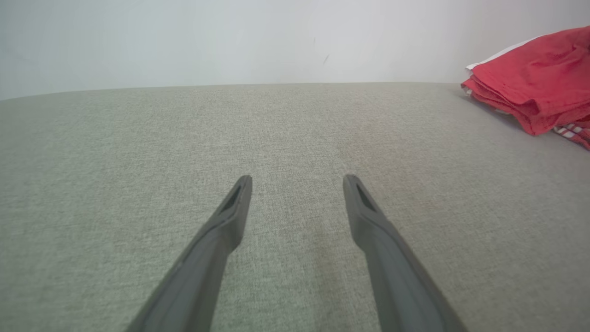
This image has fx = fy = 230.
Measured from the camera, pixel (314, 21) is 461 mm away.
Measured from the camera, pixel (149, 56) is 424 mm away.
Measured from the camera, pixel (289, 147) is 201 mm away.
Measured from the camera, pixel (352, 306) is 114 mm away.
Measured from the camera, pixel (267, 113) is 251 mm away.
